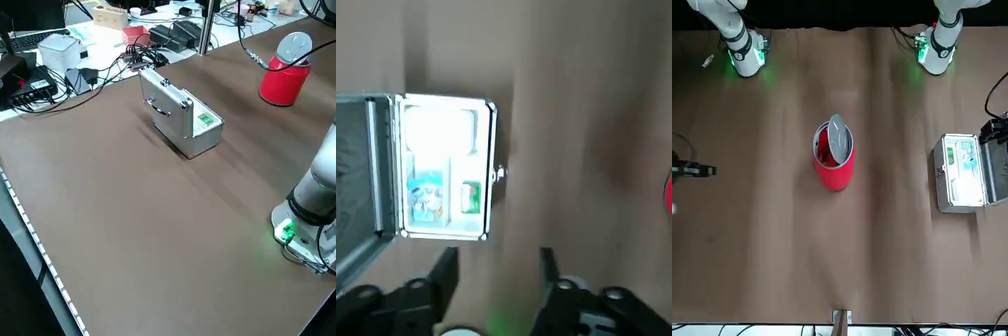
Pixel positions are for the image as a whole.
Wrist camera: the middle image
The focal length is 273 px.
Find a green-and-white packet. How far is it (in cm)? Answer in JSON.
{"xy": [471, 197], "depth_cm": 49.2}
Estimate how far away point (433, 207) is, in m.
0.503
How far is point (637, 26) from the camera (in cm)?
52.2
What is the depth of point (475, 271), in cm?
66.1
